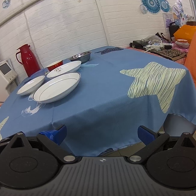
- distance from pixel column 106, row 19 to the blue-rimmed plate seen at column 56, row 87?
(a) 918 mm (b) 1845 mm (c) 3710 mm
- (a) 918 mm
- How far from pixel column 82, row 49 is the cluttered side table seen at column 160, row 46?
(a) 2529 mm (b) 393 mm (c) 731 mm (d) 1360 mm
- (c) 731 mm
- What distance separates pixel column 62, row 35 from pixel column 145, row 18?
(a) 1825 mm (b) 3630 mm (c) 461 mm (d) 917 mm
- (d) 917 mm
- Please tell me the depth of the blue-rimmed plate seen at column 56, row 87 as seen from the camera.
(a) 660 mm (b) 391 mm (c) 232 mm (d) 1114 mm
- (b) 391 mm
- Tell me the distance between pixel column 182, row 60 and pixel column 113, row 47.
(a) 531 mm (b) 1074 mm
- (a) 531 mm
